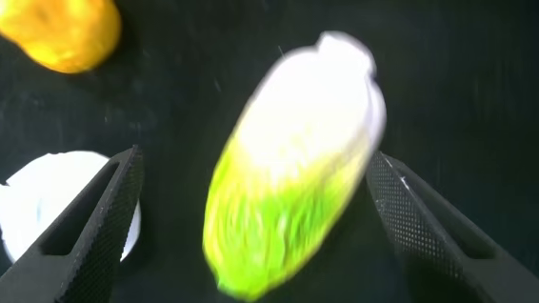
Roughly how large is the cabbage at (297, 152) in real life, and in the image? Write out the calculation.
Real size ≈ 17.3 cm
Edge pixels: (224, 291), (353, 47)
Size in the image = sqrt((353 - 224)^2 + (291 - 47)^2) = 276 px
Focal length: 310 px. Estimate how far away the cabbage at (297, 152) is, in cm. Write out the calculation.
Distance = focal length * real size / size in the image = 310 * 17.3 / 276 = 19.4 cm
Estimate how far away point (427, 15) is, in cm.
21.7
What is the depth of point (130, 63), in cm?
24.8
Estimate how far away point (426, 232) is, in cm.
8.9
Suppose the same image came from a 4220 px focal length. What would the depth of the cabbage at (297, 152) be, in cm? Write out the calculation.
Distance = focal length * real size / size in the image = 4220 * 17.3 / 276 = 264.5 cm
